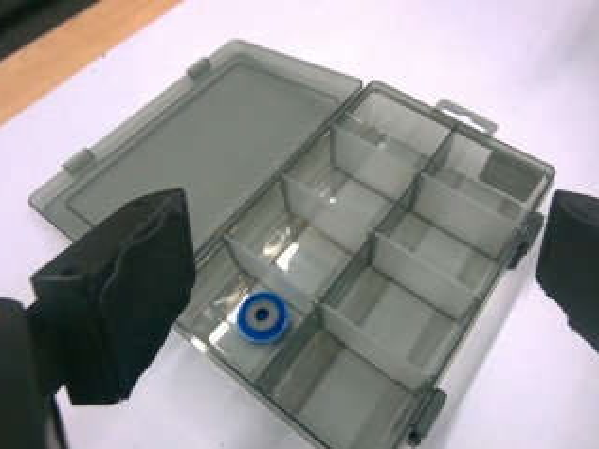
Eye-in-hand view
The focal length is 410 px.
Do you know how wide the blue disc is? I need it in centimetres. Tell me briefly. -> Maybe 2.8cm.
